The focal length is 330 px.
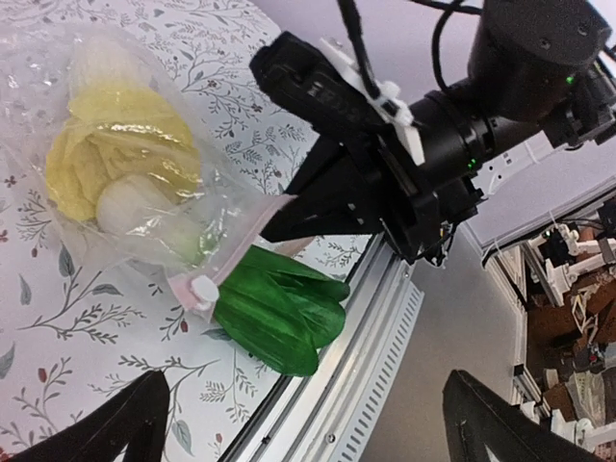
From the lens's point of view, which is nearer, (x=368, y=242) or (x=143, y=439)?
(x=143, y=439)

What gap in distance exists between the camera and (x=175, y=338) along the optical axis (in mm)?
260

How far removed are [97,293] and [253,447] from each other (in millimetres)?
193

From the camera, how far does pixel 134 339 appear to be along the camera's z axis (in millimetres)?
237

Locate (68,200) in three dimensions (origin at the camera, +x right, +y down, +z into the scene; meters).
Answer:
(-0.191, -0.021, 0.218)

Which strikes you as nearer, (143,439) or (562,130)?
(143,439)

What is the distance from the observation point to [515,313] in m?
0.738

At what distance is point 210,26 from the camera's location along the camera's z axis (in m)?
0.488

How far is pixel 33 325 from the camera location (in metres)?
0.188

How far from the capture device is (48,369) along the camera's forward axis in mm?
182

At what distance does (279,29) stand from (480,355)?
791 mm

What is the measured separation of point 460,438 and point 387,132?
151mm

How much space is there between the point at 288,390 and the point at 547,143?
45.6 centimetres

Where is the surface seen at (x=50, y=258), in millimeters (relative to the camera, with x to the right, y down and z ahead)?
(-214, 27, 218)

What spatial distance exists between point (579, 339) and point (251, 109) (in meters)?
4.569

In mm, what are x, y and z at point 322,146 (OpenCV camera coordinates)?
(11, -47, 190)

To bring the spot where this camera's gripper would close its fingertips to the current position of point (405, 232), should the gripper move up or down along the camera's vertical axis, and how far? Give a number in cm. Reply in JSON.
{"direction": "up", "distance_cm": 4.9}

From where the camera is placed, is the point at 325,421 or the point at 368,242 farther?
the point at 368,242

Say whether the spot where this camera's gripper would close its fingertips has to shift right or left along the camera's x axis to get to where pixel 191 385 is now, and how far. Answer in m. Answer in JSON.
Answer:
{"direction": "left", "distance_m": 0.098}

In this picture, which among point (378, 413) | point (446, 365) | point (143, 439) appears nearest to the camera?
point (143, 439)

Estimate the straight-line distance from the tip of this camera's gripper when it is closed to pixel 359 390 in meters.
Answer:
0.295

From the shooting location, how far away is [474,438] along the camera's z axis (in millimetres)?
76

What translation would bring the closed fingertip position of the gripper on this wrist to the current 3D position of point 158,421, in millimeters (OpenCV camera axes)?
(-47, 9, -10)

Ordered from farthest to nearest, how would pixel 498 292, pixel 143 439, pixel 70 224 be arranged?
pixel 498 292
pixel 70 224
pixel 143 439

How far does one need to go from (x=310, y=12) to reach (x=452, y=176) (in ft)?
2.058

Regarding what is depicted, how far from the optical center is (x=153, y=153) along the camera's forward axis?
237 millimetres

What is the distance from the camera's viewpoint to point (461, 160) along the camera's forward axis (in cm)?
17.8
